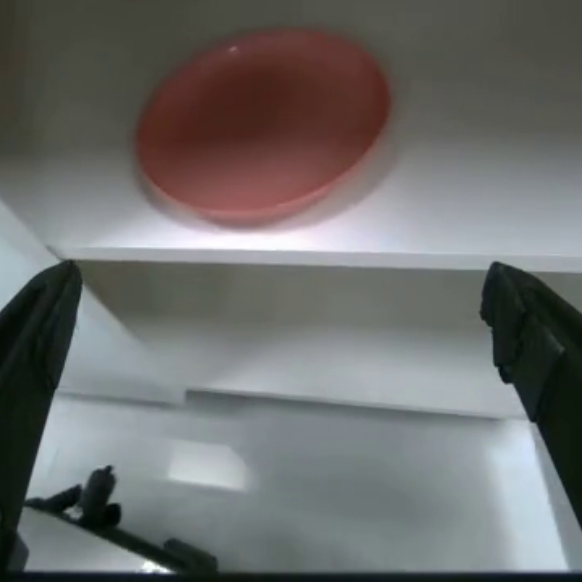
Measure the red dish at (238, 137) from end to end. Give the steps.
Physical size ≈ 15.4 cm
Opposite edges: (149, 182), (379, 67)
Apparent size = sqrt((379 - 149)^2 + (182 - 67)^2) = 257 px
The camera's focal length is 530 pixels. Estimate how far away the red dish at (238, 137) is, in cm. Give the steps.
Distance = focal length * physical size / apparent size = 530 * 15.4 / 257 = 31.8 cm
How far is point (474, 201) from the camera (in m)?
0.277
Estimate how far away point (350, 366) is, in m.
0.533
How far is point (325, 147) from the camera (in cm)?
30.2
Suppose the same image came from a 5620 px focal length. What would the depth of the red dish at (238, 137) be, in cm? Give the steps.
Distance = focal length * physical size / apparent size = 5620 * 15.4 / 257 = 336.8 cm
